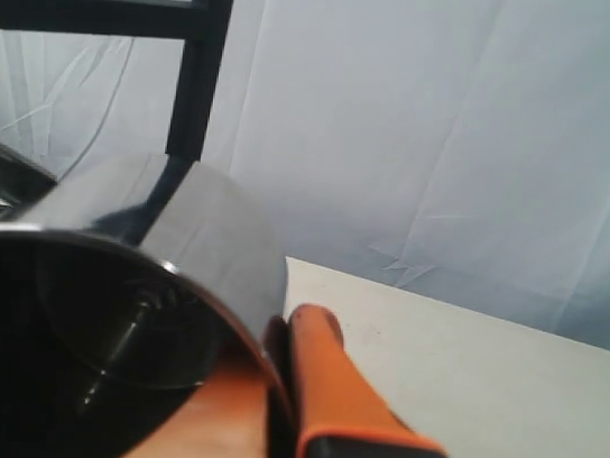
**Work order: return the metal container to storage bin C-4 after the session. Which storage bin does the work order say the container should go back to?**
It should go back to storage bin C-4.

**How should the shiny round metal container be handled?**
Grip it gently but firmly so the smooth metal doesn't slip or get dented.

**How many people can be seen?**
None.

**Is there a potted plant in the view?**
No, there isn't.

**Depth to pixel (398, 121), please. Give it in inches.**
25.7 inches

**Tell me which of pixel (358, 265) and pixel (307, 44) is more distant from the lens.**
pixel (358, 265)

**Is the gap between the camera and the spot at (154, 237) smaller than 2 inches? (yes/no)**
no

